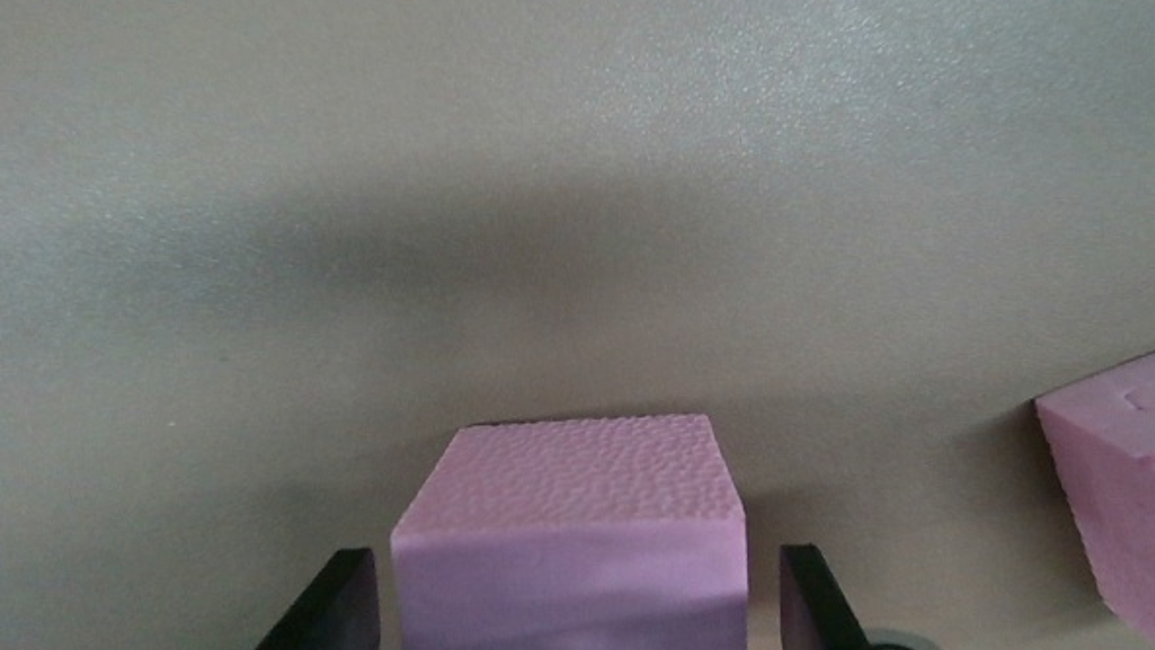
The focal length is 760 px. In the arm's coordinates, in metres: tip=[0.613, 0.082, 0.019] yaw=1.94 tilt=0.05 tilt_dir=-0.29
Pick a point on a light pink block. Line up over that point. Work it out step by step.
Light pink block: pixel (572, 578)
Where the gripper would land: (579, 563)
Offset right in the image: about 0.002 m
Offset up in the image: about 0.017 m
Image right, in the arm's axes = (cos(yaw), sin(yaw)) = (cos(1.94), sin(1.94)) = (-0.361, 0.933)
Image up, in the arm's axes = (-sin(yaw), cos(yaw)) = (-0.933, -0.361)
Move = offset right * image right + offset up * image up = 0.002 * (-0.361, 0.933) + 0.017 * (-0.933, -0.361) = (-0.017, -0.004) m
New position = tip + move = (0.613, 0.082) + (-0.017, -0.004) = (0.596, 0.078) m
Length of the move = sqrt((-0.017)^2 + (-0.004)^2) = 0.017 m
Already lined up (within 0.02 m)? 0.017 < 0.02, so yes
